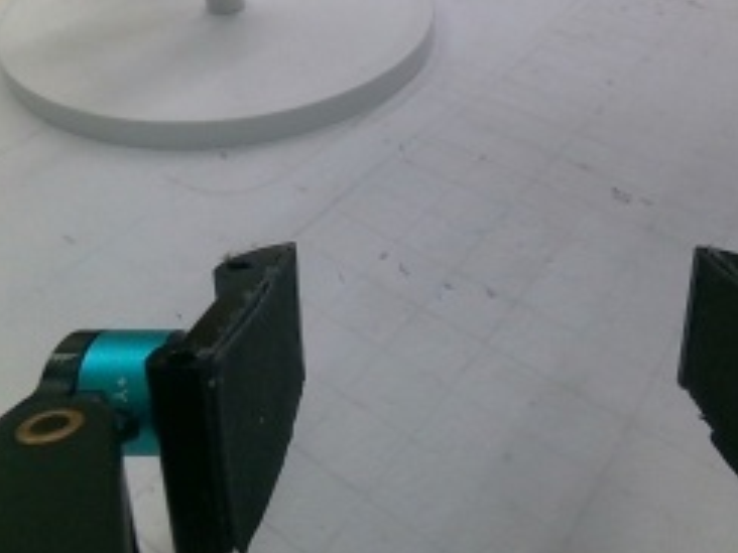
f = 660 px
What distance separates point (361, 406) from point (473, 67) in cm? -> 19.0
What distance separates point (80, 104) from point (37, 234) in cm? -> 6.6
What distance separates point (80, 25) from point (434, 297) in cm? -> 23.1
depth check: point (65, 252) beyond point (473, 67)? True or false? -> False
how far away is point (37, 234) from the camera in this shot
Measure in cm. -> 24.0
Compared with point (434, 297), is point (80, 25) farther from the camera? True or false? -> True
